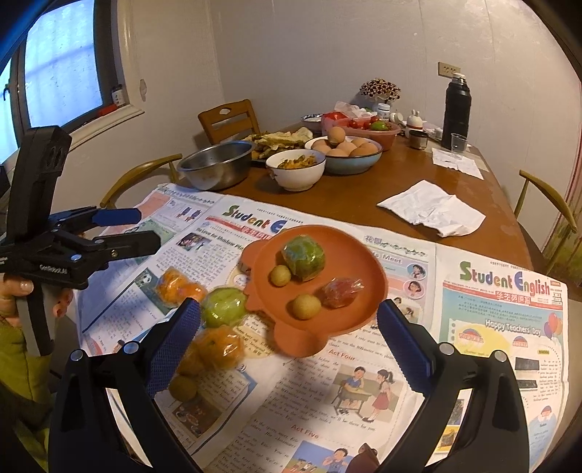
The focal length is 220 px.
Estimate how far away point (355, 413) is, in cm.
13.6
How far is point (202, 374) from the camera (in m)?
0.17
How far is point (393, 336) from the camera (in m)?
0.09
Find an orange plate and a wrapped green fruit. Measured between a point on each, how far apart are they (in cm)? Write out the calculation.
Orange plate: pixel (358, 260), depth ≈ 24.9 cm
Wrapped green fruit: pixel (303, 257), depth ≈ 23.0 cm
Gap across the image ≈ 6.6 cm
Depth gap = 24.9 − 23.0 = 1.9 cm
Total distance = √(gap across the image² + depth gap²) = √(6.6² + 1.9²) = 6.9 cm
